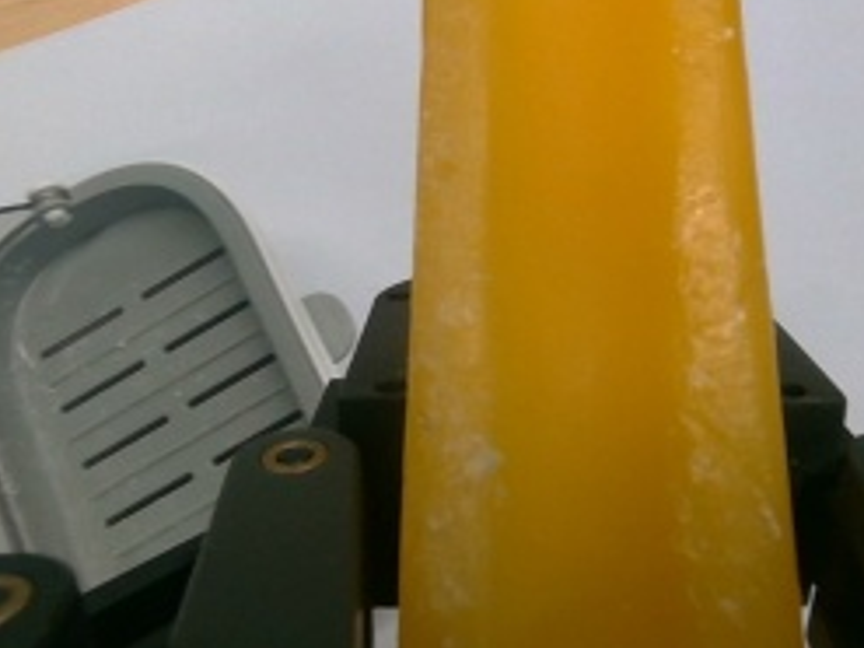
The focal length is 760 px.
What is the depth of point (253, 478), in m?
0.07
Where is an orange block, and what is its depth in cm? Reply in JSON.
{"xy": [589, 359], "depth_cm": 7.4}
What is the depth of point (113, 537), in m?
0.19
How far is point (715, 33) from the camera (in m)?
0.08
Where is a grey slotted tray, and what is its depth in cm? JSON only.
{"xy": [110, 376], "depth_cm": 19.5}
